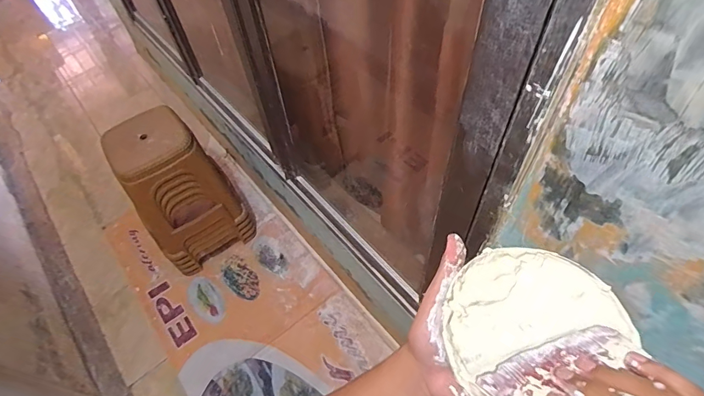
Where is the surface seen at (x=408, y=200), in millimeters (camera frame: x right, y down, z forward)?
(256, 12, 1858)

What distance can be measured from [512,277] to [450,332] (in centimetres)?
8.1

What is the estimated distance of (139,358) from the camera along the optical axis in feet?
4.743

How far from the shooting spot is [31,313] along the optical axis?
1281 mm

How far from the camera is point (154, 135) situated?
1.263 m

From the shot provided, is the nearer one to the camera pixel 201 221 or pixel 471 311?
pixel 471 311

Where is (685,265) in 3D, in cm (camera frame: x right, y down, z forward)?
(31.9, 6.5, 39.6)

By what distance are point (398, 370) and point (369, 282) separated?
3.653 ft

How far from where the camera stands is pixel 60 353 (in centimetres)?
126.6

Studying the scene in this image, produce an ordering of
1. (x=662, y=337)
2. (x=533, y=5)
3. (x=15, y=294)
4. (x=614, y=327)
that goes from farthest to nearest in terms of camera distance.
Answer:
(x=15, y=294) → (x=662, y=337) → (x=533, y=5) → (x=614, y=327)

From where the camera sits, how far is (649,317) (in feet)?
1.540

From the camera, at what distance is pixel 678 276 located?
0.410 meters

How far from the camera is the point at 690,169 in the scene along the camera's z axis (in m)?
0.348

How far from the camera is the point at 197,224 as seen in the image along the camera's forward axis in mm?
1490

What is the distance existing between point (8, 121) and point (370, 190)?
1898 millimetres

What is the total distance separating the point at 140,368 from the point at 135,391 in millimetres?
78

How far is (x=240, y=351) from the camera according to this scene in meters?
1.463

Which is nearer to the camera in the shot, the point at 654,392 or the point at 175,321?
the point at 654,392

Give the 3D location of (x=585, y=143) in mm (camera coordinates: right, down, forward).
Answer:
(233, -54, 412)

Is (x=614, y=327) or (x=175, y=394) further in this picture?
(x=175, y=394)

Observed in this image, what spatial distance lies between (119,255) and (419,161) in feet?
4.459

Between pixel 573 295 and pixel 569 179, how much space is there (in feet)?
0.493

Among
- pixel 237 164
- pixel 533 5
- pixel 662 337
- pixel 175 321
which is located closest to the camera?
pixel 533 5
